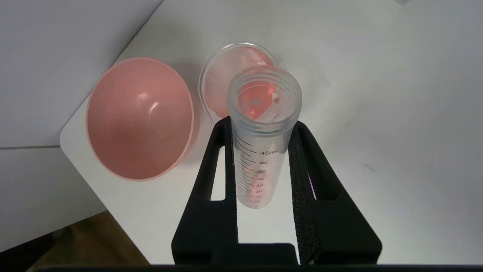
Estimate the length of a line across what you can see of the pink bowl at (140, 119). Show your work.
Actual size ~ 14.8 cm
Edges: (140, 57), (140, 180)
Size in the image = 180 - 57 = 123 px
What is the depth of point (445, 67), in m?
0.281
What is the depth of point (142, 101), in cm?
35.5
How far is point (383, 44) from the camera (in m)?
0.297
